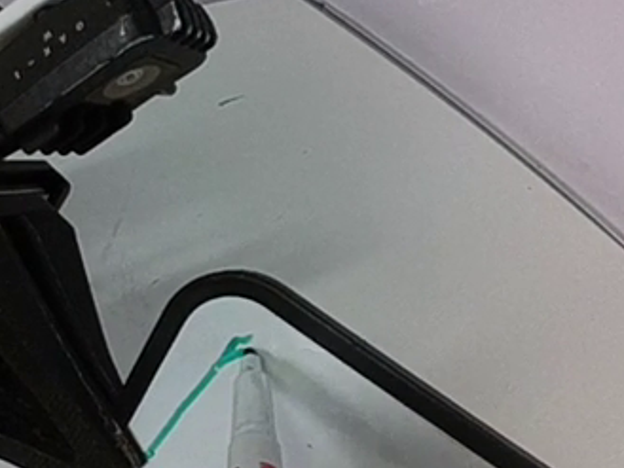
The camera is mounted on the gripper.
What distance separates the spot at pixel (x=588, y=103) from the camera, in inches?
21.5 inches.
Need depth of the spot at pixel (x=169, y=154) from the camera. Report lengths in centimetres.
47.7 centimetres.
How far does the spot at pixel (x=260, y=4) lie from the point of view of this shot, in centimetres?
67.4 centimetres.
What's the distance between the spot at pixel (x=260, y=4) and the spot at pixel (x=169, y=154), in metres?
0.277 metres.
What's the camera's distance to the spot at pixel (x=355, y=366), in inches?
5.2 inches.
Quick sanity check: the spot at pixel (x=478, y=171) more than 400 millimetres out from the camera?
Yes.
